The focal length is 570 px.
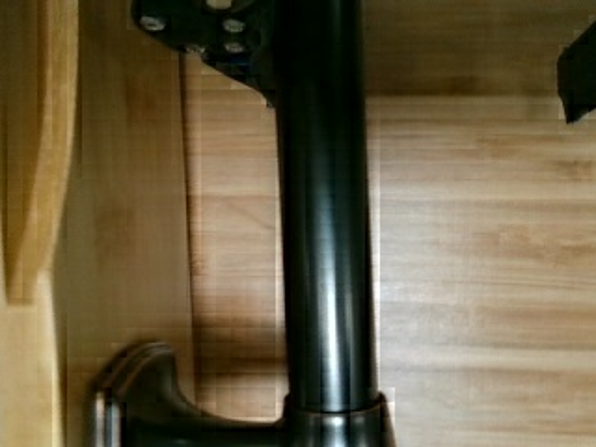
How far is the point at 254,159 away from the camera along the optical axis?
21.3 centimetres

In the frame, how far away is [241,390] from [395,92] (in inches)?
4.88

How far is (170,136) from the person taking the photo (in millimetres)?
198

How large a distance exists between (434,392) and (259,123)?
0.12 meters

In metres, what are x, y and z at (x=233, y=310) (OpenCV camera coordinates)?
(-0.024, 0.032, 0.214)

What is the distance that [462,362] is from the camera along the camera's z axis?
0.21 m

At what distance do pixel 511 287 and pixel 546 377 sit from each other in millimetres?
35

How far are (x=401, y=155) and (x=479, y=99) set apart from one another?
1.36 inches

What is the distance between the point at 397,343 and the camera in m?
0.21

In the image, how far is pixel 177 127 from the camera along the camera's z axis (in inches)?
8.12

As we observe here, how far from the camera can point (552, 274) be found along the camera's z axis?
208 millimetres

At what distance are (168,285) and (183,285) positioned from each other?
0.60 inches

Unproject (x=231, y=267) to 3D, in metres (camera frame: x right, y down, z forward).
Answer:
(-0.025, 0.016, 0.214)

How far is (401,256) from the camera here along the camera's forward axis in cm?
21.1

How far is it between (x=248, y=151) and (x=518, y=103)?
10.0 centimetres

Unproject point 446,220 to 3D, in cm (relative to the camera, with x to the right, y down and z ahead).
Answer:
(5.4, -0.1, 21.0)

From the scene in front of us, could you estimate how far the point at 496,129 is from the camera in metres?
0.21

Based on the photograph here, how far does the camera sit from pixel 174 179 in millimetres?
199
